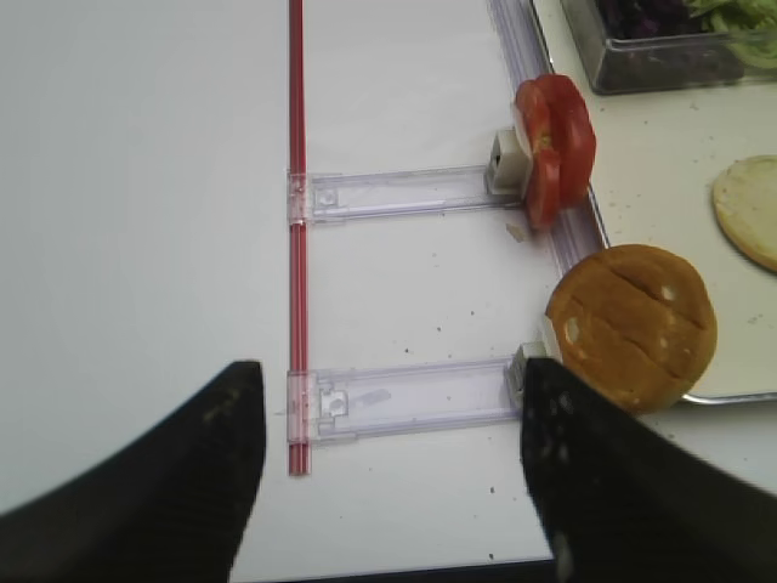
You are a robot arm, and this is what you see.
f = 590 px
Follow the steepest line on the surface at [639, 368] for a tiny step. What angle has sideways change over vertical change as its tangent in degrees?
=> about 45 deg
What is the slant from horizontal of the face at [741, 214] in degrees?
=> about 8 deg
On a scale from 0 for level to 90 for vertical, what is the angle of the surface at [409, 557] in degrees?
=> about 0 deg
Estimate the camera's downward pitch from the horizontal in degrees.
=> about 63 deg
